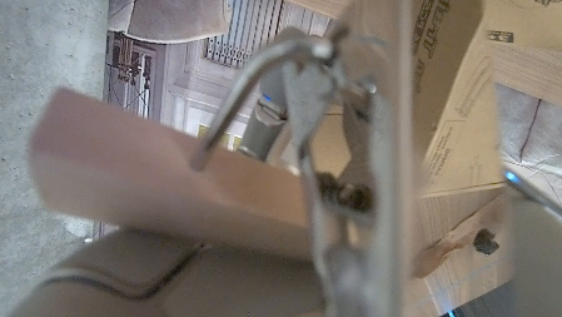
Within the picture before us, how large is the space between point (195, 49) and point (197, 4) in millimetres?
72

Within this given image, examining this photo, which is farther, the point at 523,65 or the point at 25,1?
the point at 25,1

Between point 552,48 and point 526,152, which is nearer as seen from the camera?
point 552,48

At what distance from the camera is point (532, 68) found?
373 mm

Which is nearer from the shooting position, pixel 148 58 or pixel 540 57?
pixel 540 57

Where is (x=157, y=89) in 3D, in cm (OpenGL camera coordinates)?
(-24.5, 12.4, -62.0)

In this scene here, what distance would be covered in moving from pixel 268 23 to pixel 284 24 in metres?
0.032

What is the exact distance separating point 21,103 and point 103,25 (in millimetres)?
218

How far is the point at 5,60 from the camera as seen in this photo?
0.561 m

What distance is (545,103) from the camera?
0.455 metres

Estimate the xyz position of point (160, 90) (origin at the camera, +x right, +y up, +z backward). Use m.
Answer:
(-0.238, 0.122, -0.620)

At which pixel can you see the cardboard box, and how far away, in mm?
(537, 33), 179 mm

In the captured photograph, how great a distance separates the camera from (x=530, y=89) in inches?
17.11

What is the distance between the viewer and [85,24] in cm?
67.4

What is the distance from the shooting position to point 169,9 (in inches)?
23.04

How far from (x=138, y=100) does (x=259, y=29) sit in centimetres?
28.2

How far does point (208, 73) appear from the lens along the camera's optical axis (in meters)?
0.605

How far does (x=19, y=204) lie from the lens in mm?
643

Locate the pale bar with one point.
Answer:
[148, 183]
